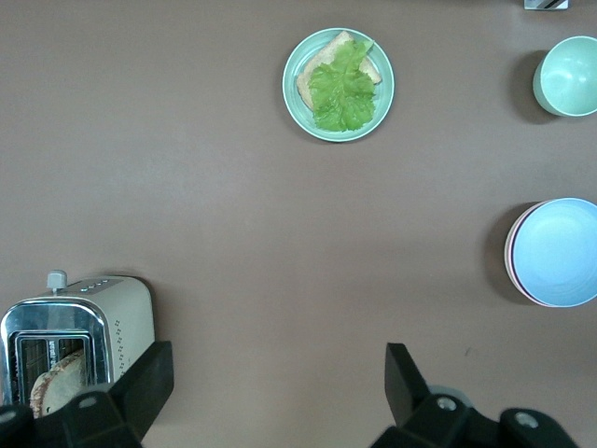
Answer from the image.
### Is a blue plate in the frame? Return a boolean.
true

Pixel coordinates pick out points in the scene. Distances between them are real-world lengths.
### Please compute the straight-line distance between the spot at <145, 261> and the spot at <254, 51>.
As the crow flies, the spot at <145, 261> to the spot at <254, 51> is 43.6 cm.

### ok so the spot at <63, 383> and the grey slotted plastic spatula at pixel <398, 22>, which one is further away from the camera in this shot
I can't answer that: there isn't a grey slotted plastic spatula in the photo.

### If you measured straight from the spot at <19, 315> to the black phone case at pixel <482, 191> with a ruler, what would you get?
I can't spot any black phone case.

